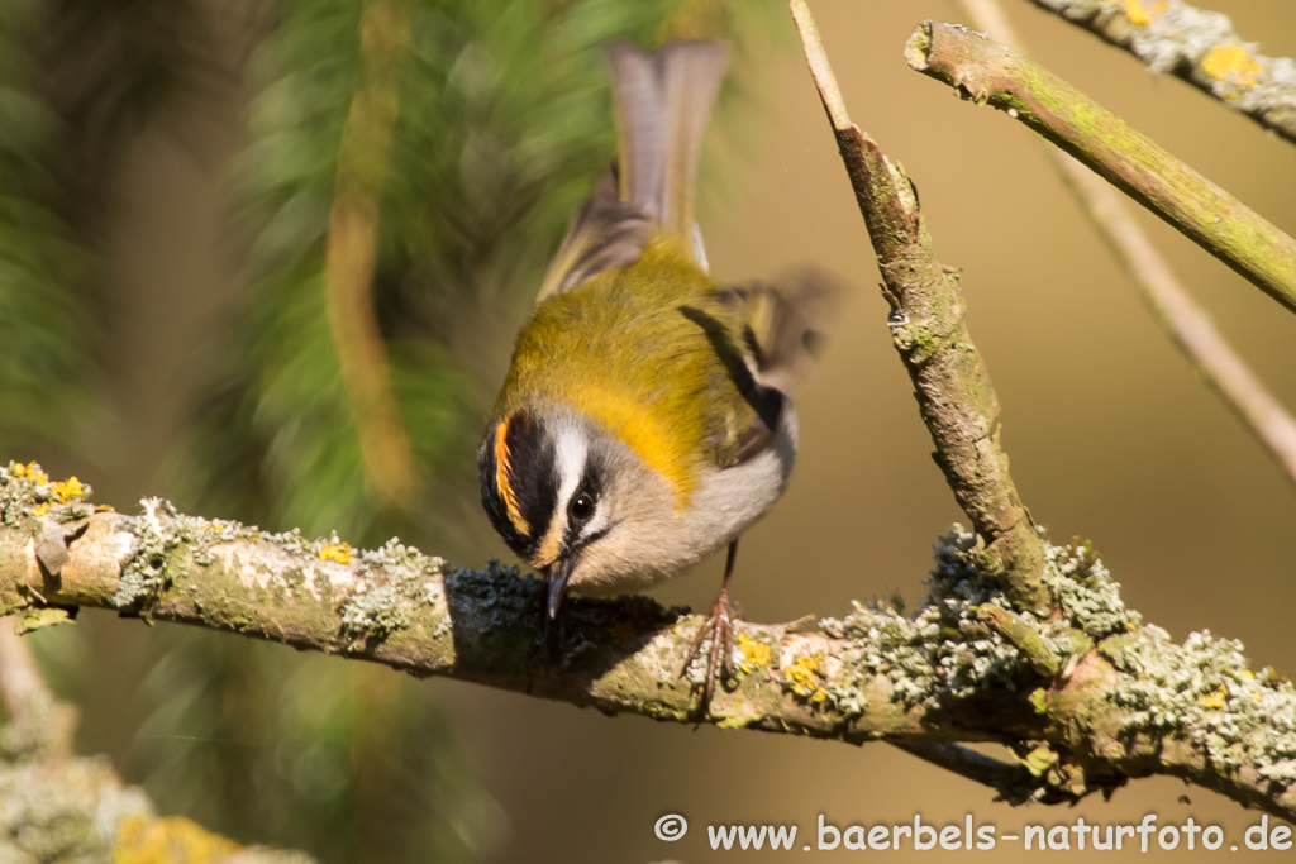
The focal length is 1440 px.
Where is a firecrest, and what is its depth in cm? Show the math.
Position in the image: (648, 372)
Endpoints: (680, 41), (705, 703)
Size in the image = sqrt((705 - 680)**2 + (703 - 41)**2) = 662 px
Actual size ~ 7.7 cm
Depth = focal length * actual size / size in the image = 1440 * 7.7 / 662 = 16.7 cm
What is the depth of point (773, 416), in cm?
17.8
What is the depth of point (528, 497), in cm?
14.4
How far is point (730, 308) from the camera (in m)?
0.182
